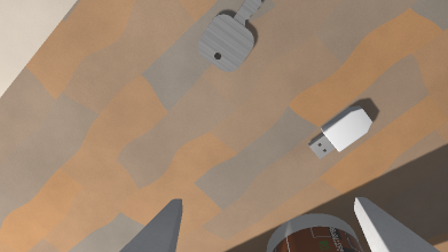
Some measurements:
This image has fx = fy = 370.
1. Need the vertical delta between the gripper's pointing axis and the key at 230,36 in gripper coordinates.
Up by 27 millimetres.
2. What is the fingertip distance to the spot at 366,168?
152 millimetres.
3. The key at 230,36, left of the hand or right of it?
Left.
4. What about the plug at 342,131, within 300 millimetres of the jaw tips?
Yes.
